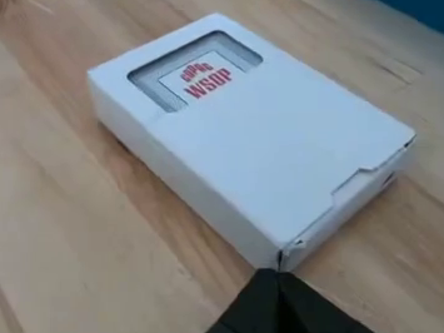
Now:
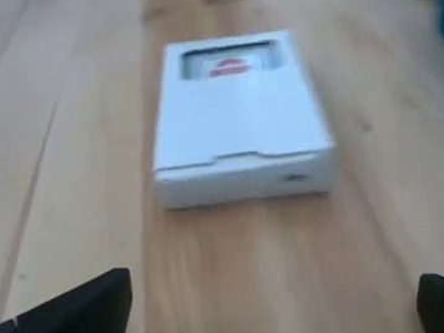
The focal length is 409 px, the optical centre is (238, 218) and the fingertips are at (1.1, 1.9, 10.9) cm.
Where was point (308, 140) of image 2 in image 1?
[397, 135]
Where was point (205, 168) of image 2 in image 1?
[329, 213]
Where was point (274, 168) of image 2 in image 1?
[379, 179]
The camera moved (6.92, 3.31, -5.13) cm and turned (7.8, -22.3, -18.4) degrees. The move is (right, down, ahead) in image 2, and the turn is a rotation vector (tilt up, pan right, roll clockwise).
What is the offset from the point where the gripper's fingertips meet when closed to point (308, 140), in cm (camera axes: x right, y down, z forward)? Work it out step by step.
Match in image 1: (397, 135)
Lens distortion: small
Corrected for the turn = (397, 135) rotated by (-7.8, 22.3, 18.4) degrees = (637, 276)
Disparity in x = 637 - 308 = 329 px
Pixels from centre = 637 - 238 = 399 px
Depth = (focal length * move right - pixels from centre * move ahead) / disparity = (409 * 6.92 - 399 * (-5.13)) / 329 = (2830.28 - (-2046.87)) / 329 = 4877.15 / 329 = 14.8 cm
Right of the camera = (x - centre x) * depth / focal length = (308 - 238) * 14.8 / 409 = 2.5 cm
Down from the camera = (y - centre y) * depth / focal length = (140 - 218) * 14.8 / 409 = -2.8 cm
From the fingertips = (right, down, depth) - fingertips = (2.5, -2.8, 14.8) - (1.1, 1.9, 10.9) = (1.4, -4.7, 3.9) cm
Between the fingers? no
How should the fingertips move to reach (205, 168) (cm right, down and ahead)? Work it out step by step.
Match in image 1: (329, 213)
Lens distortion: small
Corrected for the turn = (329, 213) rotated by (-7.8, 22.3, 18.4) degrees = (509, 337)
Disparity in x = 509 - 205 = 304 px
Pixels from centre = 509 - 238 = 271 px
Depth = (focal length * move right - pixels from centre * move ahead) / disparity = (409 * 6.92 - 271 * (-5.13)) / 304 = (2830.28 - (-1390.23)) / 304 = 4220.51 / 304 = 13.9 cm
Right of the camera = (x - centre x) * depth / focal length = (205 - 238) * 13.9 / 409 = -1.1 cm
Down from the camera = (y - centre y) * depth / focal length = (168 - 218) * 13.9 / 409 = -1.7 cm
From the fingertips = (right, down, depth) - fingertips = (-1.1, -1.7, 13.9) - (1.1, 1.9, 10.9) = (-2.2, -3.6, 3.0) cm
Between the fingers? no
